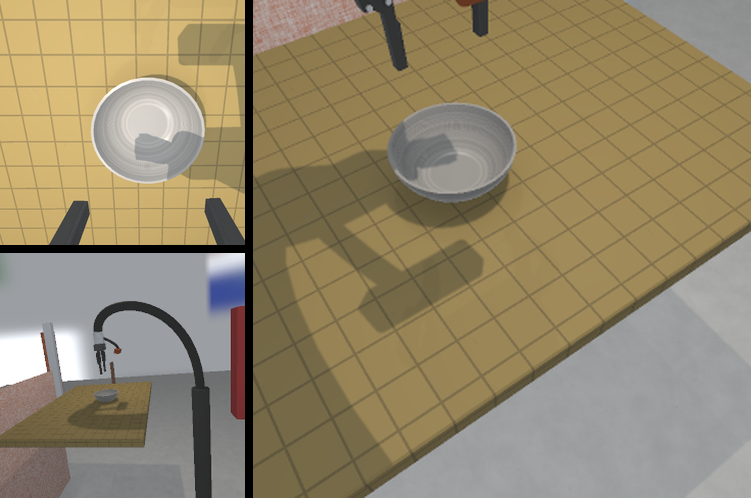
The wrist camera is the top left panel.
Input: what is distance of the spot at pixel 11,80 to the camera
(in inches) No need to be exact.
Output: About 10 inches.
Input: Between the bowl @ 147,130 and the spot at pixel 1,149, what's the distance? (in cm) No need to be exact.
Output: About 21 centimetres.
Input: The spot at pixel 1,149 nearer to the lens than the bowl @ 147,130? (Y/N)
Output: N.
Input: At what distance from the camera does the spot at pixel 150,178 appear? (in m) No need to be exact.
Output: About 0.24 metres.
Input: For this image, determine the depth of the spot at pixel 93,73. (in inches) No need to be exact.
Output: About 10 inches.
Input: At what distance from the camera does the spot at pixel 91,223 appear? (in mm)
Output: About 320 millimetres.
